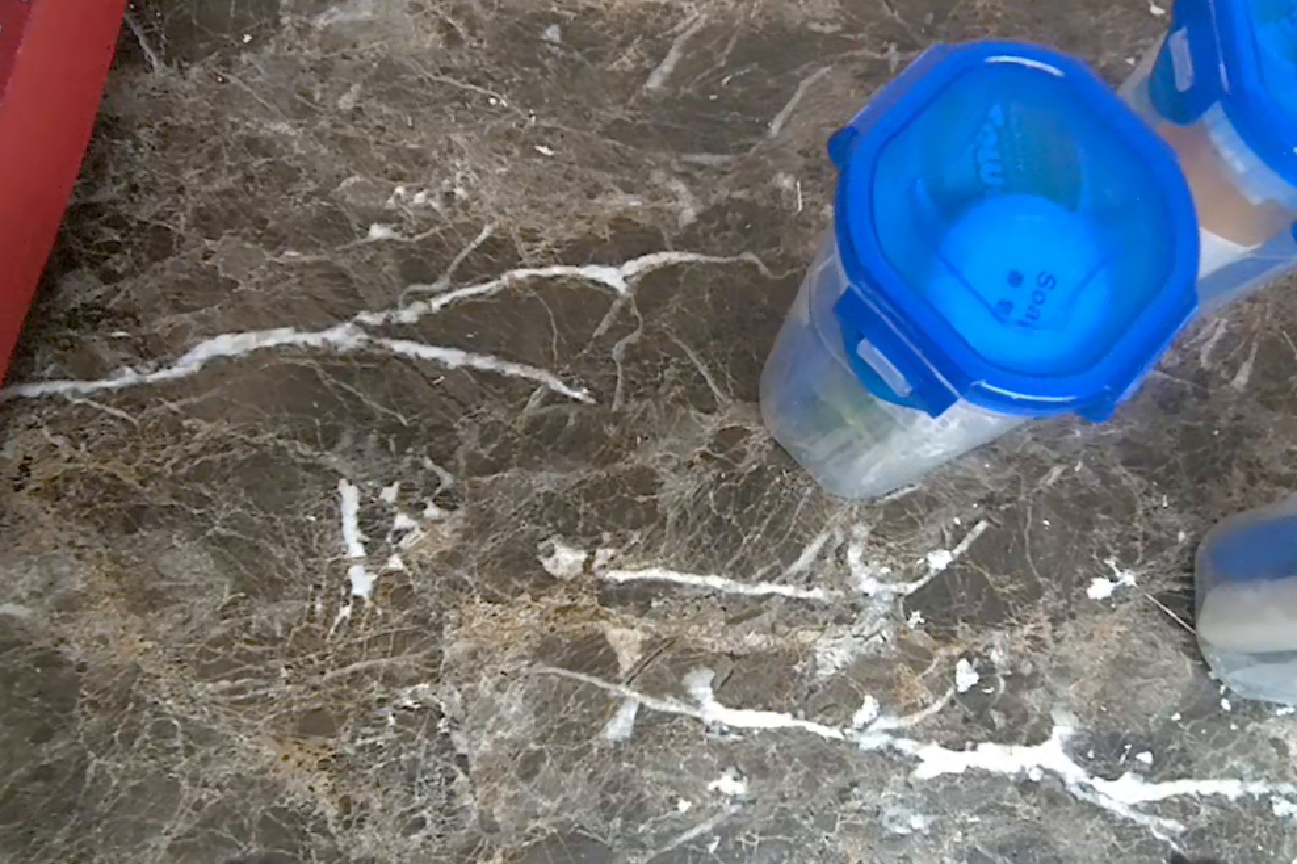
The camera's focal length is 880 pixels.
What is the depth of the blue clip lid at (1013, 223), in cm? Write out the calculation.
Physical size ≈ 8.4 cm
Endpoints: (1013, 43), (1013, 412)
Apparent size = 412 − 43 = 369 px
Distance = focal length × physical size / apparent size = 880 × 8.4 / 369 = 20.0 cm
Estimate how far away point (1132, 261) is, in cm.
20.3
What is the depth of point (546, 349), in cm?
32.9
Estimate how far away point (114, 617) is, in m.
0.289
